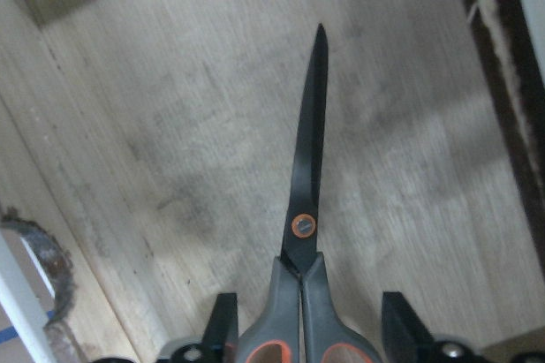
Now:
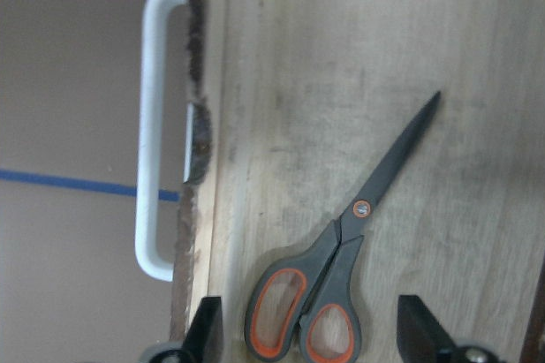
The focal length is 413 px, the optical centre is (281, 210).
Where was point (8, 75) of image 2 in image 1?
out of view
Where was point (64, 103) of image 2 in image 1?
out of view
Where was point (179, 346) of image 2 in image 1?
on the gripper
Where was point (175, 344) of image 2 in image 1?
on the gripper
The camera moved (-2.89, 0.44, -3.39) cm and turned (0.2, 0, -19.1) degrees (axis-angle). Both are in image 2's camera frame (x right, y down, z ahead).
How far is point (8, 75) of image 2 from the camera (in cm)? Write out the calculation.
In image 1: out of view, so can't triangulate
Depth ≈ 33.7 cm
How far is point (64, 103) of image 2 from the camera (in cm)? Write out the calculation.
In image 1: out of view, so can't triangulate
Depth ≈ 34.1 cm
